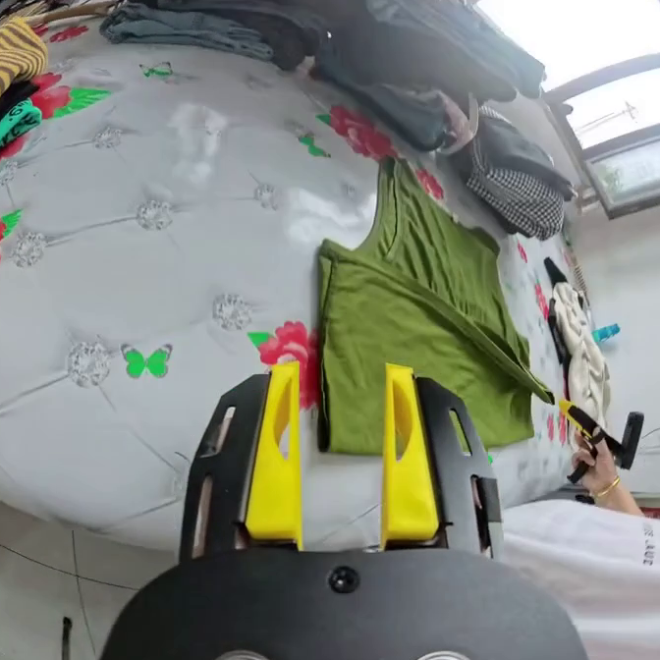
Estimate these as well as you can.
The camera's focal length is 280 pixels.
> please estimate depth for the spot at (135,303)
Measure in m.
0.209m
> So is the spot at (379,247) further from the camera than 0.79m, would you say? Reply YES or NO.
NO
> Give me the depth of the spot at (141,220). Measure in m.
0.227m
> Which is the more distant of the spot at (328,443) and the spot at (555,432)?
The spot at (555,432)
